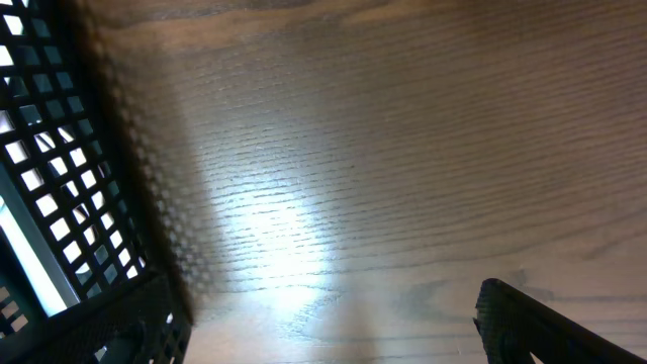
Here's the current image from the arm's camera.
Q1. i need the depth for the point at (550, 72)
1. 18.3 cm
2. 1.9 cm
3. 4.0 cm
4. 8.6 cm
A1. 1

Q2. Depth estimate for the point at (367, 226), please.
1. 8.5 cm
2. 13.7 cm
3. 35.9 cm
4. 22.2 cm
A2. 4

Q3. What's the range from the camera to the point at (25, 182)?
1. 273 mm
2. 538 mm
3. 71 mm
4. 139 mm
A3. 4

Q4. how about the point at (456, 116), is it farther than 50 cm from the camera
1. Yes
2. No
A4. 2

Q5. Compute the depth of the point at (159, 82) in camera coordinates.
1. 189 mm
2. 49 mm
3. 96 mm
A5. 1

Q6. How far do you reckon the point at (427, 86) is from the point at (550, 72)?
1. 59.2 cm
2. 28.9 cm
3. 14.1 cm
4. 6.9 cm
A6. 4

